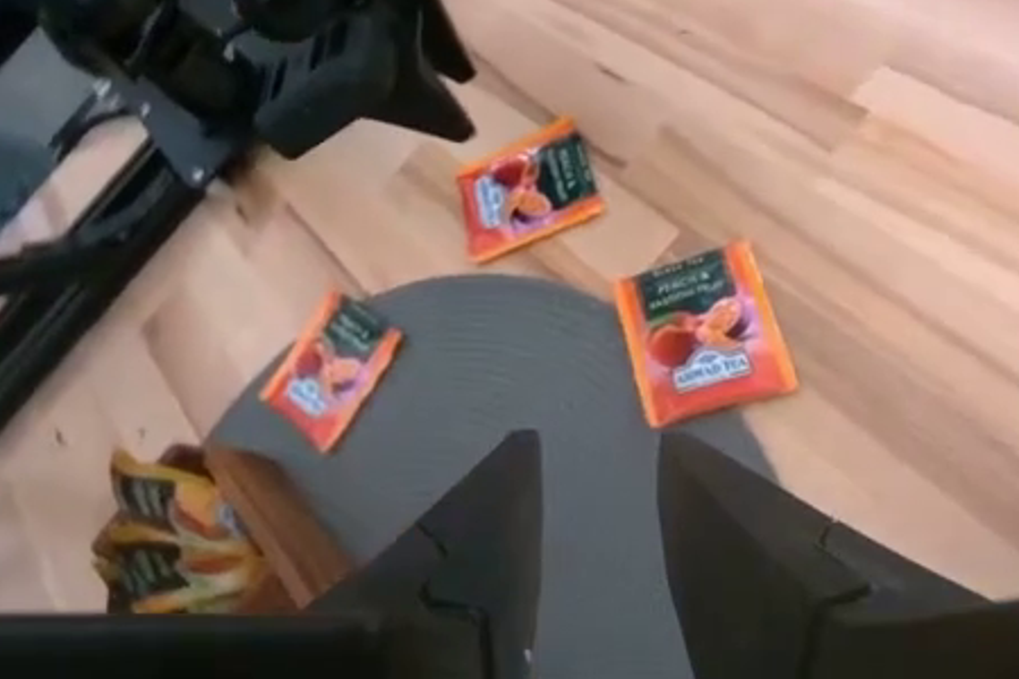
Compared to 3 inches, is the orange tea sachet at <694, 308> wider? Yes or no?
no

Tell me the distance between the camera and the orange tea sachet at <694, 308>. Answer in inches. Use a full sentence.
The orange tea sachet at <694, 308> lies at roughly 13.1 inches from the camera.

